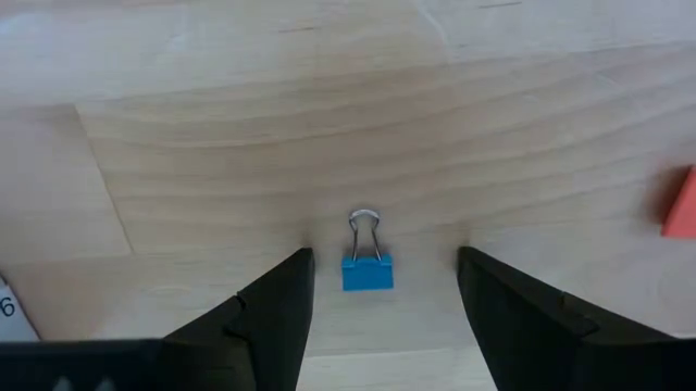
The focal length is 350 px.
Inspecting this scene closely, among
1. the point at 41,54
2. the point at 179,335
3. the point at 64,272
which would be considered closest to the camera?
the point at 179,335

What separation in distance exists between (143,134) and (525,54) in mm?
94

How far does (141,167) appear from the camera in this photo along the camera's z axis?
9.1cm

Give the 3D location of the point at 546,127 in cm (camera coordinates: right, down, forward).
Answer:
(4.8, -1.8, 8.6)

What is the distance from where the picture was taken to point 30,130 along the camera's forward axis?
0.09m

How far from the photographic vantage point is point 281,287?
3.11 inches

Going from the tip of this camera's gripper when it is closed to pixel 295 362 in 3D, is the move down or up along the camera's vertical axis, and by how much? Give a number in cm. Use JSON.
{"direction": "down", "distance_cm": 2.0}

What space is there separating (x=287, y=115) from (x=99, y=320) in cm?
9.3

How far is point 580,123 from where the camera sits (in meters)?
0.09

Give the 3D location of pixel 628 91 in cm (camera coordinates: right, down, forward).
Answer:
(6.5, -2.5, 8.2)

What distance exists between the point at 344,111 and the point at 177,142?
43mm

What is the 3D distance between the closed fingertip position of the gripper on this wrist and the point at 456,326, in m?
0.03

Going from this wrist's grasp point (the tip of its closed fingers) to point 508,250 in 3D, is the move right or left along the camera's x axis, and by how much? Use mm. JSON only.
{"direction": "right", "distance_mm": 35}

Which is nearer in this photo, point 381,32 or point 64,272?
point 381,32

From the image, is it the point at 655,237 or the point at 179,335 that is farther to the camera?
the point at 655,237

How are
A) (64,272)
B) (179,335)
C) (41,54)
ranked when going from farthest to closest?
(64,272)
(41,54)
(179,335)

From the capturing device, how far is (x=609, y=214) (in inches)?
3.75

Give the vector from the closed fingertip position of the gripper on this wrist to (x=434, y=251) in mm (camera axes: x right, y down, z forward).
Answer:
(14, -4, -9)

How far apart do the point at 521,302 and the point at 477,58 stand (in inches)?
2.14

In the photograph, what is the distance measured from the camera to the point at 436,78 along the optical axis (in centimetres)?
8.2

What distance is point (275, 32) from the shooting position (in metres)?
0.08

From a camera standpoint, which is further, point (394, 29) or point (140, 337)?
point (140, 337)

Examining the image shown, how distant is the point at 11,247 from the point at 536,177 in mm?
149

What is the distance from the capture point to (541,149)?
0.289 feet

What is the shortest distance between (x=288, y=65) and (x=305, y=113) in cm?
1.1

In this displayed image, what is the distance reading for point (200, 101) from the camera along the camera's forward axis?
0.276 ft

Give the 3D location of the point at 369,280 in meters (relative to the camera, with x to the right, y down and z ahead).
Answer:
(0.005, 0.023, 0.100)
